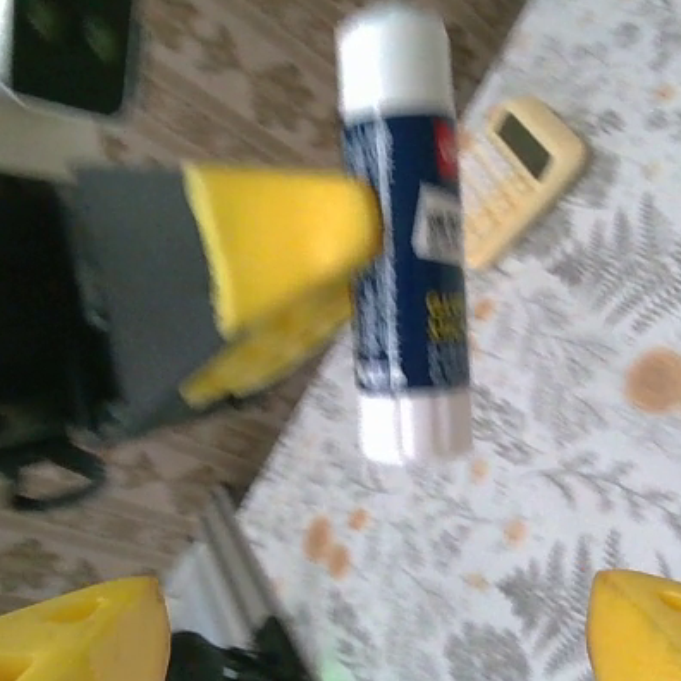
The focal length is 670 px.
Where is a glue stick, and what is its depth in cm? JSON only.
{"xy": [392, 45], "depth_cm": 13.1}
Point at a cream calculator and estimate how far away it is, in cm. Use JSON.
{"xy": [527, 160], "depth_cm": 54.4}
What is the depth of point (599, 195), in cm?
49.7
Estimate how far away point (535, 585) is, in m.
0.41
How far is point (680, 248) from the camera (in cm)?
42.4
